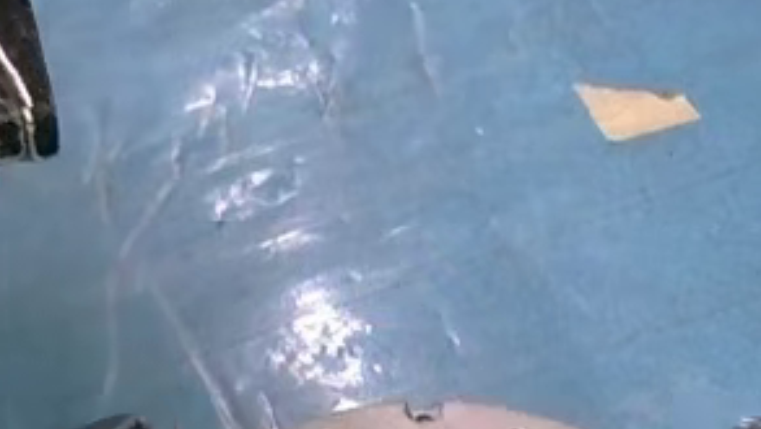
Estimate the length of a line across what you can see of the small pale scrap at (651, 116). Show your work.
Actual size ≈ 2.8 cm
Edges: (588, 111), (697, 121)
Size in the image = sqrt((697 - 588)^2 + (121 - 111)^2) = 109 px
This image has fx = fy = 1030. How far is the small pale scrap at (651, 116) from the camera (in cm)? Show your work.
Distance from the camera = focal length * actual size / size in the image = 1030 * 2.8 / 109 = 26.5 cm
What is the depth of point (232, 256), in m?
0.27
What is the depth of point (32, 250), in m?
0.30
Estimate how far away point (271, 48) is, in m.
0.34
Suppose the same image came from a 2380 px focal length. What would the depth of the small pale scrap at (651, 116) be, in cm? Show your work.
Distance from the camera = focal length * actual size / size in the image = 2380 * 2.8 / 109 = 61.1 cm
